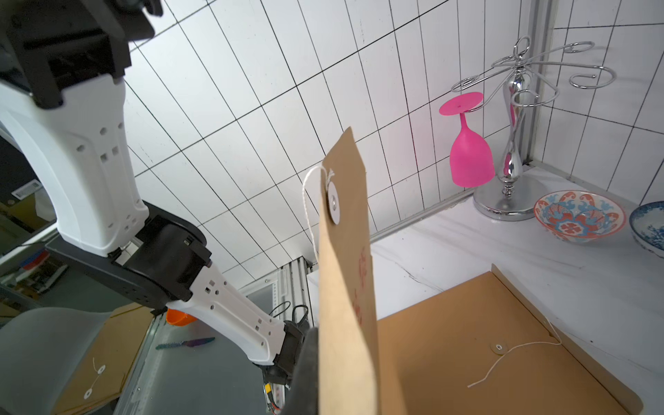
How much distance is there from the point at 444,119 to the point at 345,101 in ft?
0.89

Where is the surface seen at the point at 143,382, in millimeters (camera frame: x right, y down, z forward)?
(-505, 460, 652)

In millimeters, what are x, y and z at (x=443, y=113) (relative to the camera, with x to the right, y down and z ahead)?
(240, -174, 461)

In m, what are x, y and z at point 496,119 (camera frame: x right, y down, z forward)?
(0.456, -0.214, 0.605)

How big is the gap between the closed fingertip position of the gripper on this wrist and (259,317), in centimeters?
30.4

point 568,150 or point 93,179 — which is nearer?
point 93,179

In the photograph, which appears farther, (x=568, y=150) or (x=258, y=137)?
(x=568, y=150)

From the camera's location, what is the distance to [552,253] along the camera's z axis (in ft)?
1.52

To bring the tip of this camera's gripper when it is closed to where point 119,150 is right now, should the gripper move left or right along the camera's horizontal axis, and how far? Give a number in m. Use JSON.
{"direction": "left", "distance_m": 0.169}

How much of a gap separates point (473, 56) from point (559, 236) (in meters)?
0.40

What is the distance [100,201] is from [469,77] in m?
0.70

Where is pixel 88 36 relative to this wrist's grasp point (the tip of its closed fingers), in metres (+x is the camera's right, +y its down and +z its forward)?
(-0.132, -0.140, 0.035)

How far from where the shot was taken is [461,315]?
449mm

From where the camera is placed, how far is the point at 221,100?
0.47 m

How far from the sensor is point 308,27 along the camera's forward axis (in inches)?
17.19

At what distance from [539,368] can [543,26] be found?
2.057 feet

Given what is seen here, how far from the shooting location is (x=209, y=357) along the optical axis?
0.62 meters

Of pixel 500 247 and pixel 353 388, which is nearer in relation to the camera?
pixel 353 388

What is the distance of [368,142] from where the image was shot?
582 millimetres

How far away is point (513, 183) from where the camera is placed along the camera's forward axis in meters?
0.55

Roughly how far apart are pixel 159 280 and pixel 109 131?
0.481 ft

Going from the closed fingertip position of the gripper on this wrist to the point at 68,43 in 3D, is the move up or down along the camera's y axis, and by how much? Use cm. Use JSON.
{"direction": "up", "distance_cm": 13.4}

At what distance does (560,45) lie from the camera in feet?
1.63

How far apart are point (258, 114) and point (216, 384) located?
599 millimetres

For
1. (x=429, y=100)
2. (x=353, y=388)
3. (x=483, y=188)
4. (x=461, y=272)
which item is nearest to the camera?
(x=353, y=388)

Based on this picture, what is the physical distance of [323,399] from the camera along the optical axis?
0.06m

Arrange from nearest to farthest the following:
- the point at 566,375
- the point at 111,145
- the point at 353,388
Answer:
the point at 353,388 < the point at 111,145 < the point at 566,375
